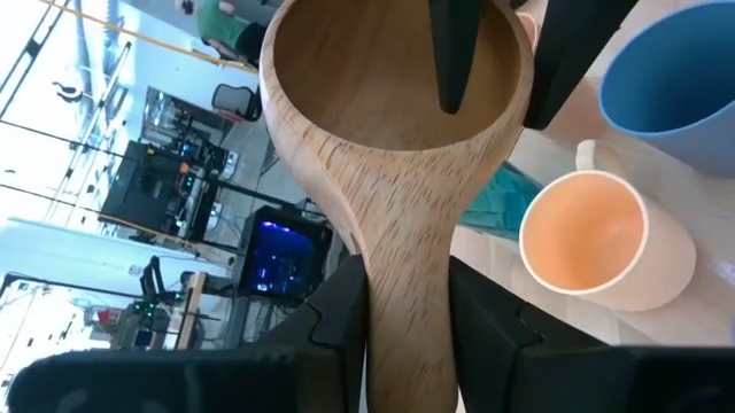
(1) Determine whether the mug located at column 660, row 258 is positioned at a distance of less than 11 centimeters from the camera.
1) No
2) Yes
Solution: 1
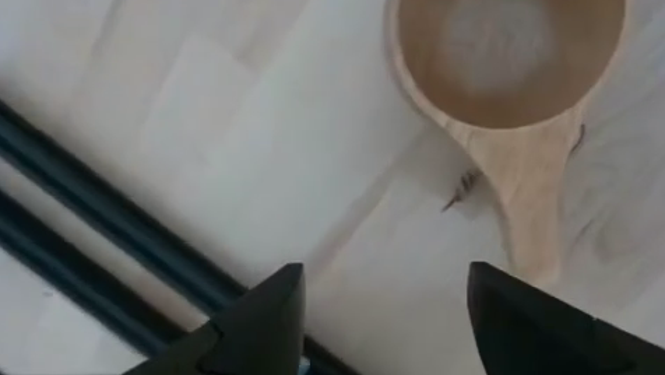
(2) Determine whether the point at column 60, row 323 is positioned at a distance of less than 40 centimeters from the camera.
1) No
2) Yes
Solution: 2
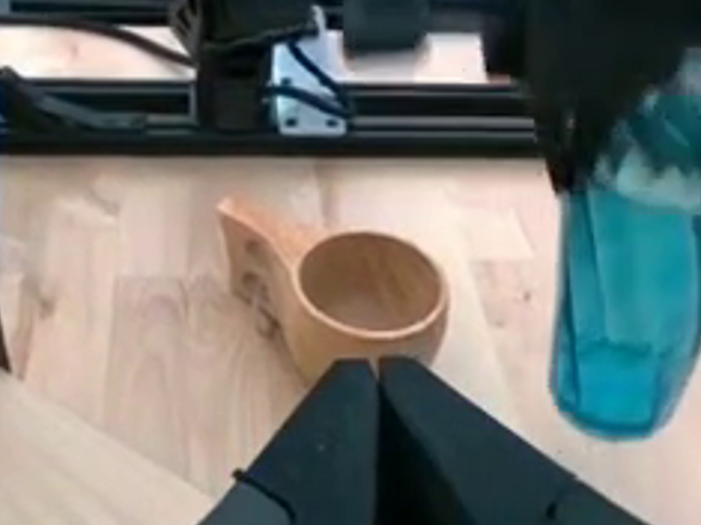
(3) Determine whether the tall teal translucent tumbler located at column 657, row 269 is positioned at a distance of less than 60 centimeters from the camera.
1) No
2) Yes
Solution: 2
